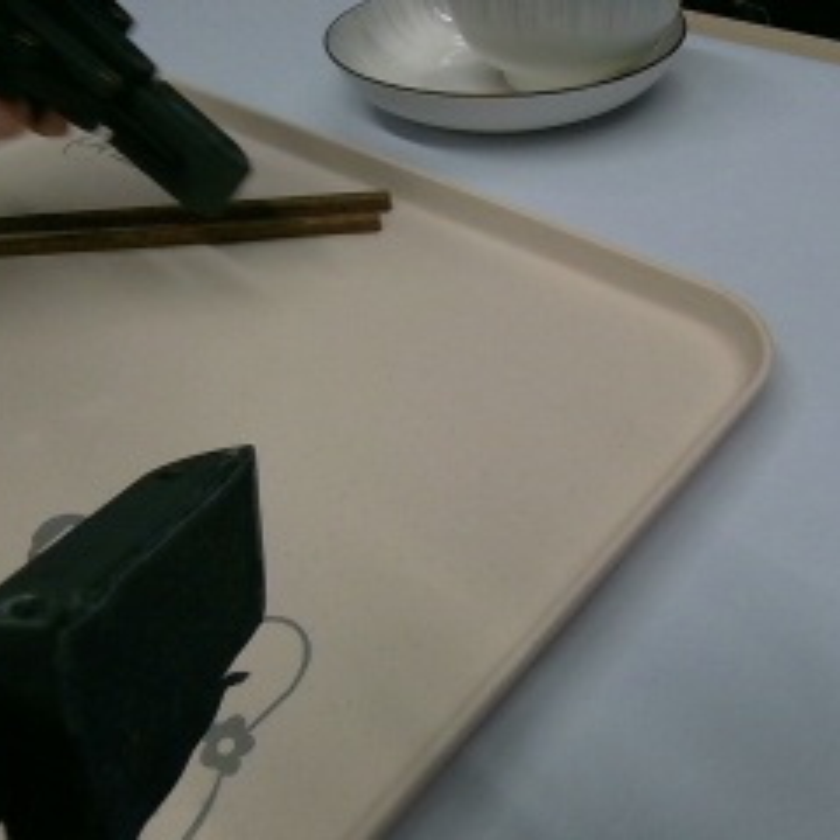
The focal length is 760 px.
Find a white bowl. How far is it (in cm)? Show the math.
Pixel: (558, 43)
Endpoints: (470, 45), (652, 45)
Apparent size = 652 − 470 = 182 px
Actual size ≈ 8.5 cm
Depth = focal length × actual size / apparent size = 760 × 8.5 / 182 = 35.5 cm
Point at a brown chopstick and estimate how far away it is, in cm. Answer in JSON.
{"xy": [327, 215], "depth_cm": 30.0}
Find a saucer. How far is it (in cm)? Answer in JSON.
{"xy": [397, 50], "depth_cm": 40.0}
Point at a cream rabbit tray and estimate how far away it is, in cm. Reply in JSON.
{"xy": [481, 379], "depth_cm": 23.4}
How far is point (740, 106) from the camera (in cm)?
36.4
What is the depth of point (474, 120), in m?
0.335
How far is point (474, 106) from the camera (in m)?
0.327
